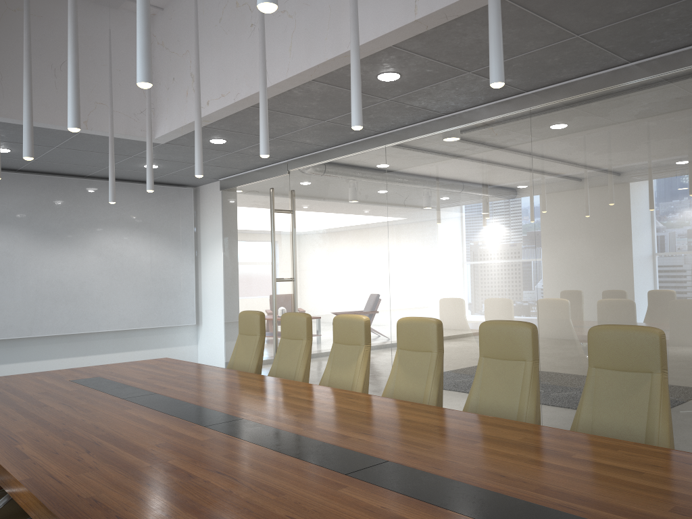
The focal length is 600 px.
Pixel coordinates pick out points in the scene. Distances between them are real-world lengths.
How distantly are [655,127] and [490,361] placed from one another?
2571 millimetres

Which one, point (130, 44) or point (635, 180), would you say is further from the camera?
point (130, 44)

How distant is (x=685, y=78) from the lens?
4848 millimetres

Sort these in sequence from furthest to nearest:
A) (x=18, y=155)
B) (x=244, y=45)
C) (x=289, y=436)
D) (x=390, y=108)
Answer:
(x=18, y=155) > (x=390, y=108) > (x=244, y=45) > (x=289, y=436)

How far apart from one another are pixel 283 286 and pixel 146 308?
278 centimetres

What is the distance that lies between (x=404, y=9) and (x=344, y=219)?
3.96 m

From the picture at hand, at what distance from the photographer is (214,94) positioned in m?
6.21

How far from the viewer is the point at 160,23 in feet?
23.6

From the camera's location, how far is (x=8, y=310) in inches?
348

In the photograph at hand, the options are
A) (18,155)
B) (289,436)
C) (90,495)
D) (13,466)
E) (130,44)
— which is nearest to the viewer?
(90,495)

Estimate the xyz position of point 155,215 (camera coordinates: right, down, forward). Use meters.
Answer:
(-3.30, -0.77, 10.41)

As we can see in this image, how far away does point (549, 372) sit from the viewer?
18.8ft

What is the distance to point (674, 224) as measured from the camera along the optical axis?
4.91 metres

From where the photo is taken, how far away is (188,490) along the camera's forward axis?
2.38 metres

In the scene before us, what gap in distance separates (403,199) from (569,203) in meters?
2.11

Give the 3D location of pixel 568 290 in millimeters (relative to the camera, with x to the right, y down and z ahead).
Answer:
(2079, 287, 5596)

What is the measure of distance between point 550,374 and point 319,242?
3.76 m

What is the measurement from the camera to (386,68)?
511 cm

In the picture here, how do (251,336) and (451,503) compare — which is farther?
(251,336)

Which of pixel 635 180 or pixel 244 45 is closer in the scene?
pixel 635 180

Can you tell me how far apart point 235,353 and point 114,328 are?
4.23m

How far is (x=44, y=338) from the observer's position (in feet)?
30.6

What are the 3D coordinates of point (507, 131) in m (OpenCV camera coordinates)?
(1.64, -1.30, 6.09)
